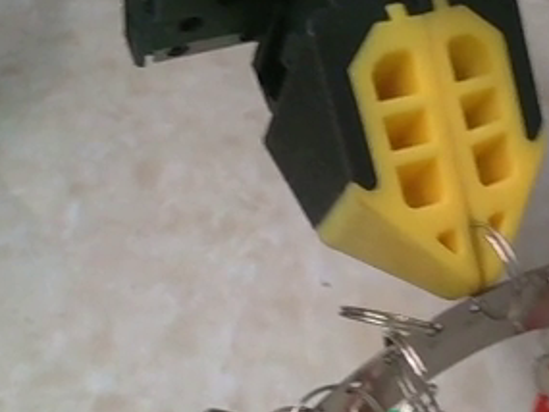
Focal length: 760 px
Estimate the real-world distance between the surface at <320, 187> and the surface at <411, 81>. Approximately 32 mm.
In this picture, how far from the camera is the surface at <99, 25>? Approximately 555 mm.
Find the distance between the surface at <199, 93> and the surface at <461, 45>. Approximately 344 mm.
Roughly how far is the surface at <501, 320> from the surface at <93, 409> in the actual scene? Approximately 229 mm.
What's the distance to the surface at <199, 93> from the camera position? Approximately 495 mm.
